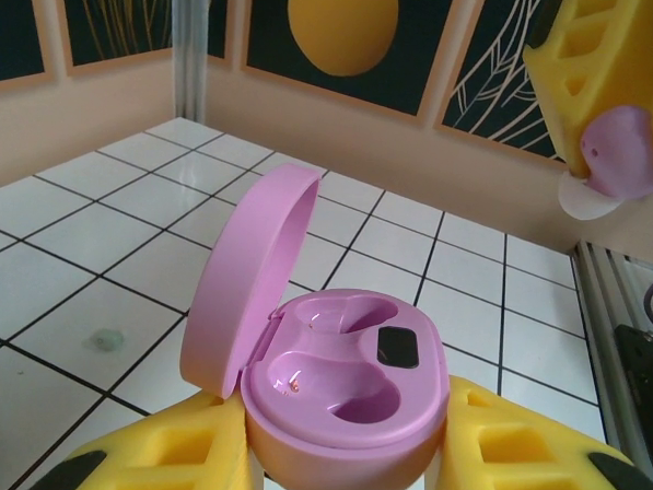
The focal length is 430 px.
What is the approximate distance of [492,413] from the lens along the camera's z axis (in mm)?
72

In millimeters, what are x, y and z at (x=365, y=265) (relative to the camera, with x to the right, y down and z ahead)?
(48, 25, 529)

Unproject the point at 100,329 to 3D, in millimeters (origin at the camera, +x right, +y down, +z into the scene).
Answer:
(-198, 74, 378)

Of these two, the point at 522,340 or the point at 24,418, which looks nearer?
the point at 24,418

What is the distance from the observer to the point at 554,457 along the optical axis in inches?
2.41

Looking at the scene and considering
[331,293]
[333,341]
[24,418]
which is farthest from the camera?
[24,418]

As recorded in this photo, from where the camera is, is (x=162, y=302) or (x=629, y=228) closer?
(x=162, y=302)

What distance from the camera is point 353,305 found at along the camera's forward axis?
0.373 ft

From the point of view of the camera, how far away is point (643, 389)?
433 millimetres

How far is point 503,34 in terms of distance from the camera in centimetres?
60.1

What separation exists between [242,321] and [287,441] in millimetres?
20

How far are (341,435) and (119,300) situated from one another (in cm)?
39.7

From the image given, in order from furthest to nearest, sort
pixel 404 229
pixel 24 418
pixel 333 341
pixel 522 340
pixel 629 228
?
pixel 629 228
pixel 404 229
pixel 522 340
pixel 24 418
pixel 333 341

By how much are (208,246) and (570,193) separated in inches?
17.57

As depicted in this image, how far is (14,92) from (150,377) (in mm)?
394

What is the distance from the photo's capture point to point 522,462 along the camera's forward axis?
0.224ft

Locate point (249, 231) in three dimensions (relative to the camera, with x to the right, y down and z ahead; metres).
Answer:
(-0.011, -0.002, 0.065)

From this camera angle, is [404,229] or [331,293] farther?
[404,229]

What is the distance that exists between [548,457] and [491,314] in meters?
0.47

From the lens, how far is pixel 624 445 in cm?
38.2

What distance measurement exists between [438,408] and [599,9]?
0.353 feet

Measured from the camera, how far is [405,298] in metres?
0.49

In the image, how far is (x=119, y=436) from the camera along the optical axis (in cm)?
6.7
